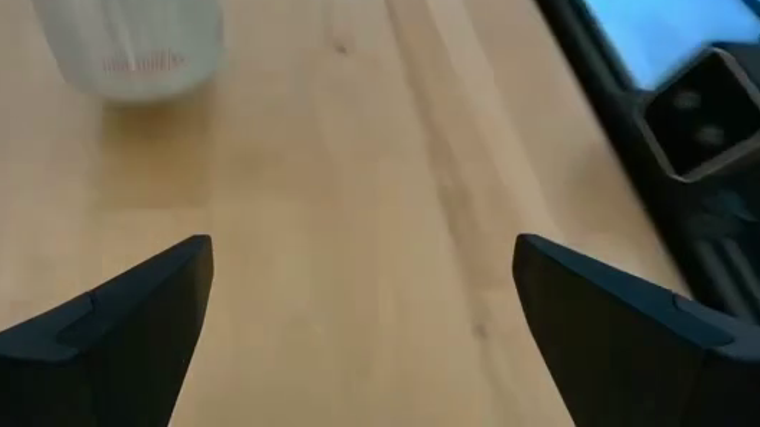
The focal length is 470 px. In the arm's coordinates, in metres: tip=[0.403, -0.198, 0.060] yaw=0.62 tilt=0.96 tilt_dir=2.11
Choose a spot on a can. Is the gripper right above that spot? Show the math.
Can: at (123, 3)
Where the gripper would land: (320, 334)
Error right in the image: about -0.073 m
Error up in the image: about 0.085 m
Image right, in the arm's axes = (cos(yaw), sin(yaw)) = (cos(0.62), sin(0.62)) = (0.814, 0.581)
Image up, in the arm's axes = (-sin(yaw), cos(yaw)) = (-0.581, 0.814)
Move = error right * image right + error up * image up = -0.073 * (0.814, 0.581) + 0.085 * (-0.581, 0.814) = (-0.109, 0.027) m
Goal = tip + move = (0.403, -0.198) + (-0.109, 0.027) = (0.294, -0.171) m
Distance to move = sqrt((-0.109)^2 + 0.027^2) = 0.112 m
Lined up (within 0.02 m)? 0.112 >= 0.02, so no
